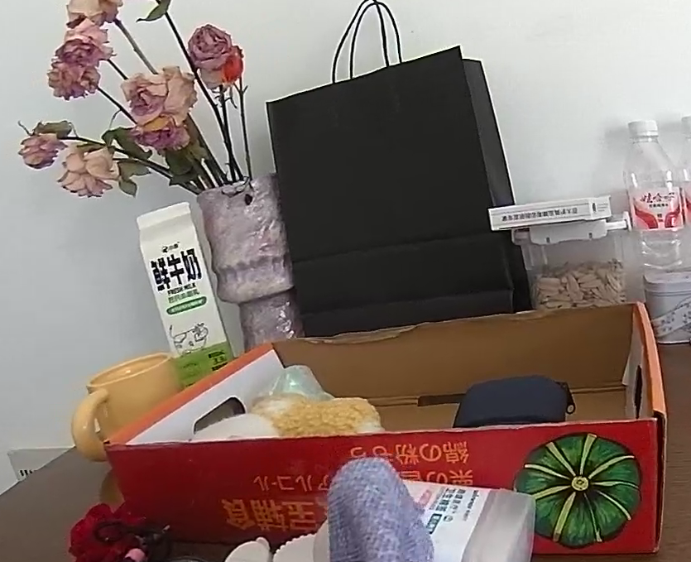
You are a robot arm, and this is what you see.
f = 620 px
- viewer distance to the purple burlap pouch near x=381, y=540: 0.127 metres
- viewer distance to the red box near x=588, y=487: 0.244 metres
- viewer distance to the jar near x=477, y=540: 0.215 metres
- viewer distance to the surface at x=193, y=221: 0.752 metres
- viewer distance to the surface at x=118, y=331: 1.032 metres
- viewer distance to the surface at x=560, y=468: 0.247 metres
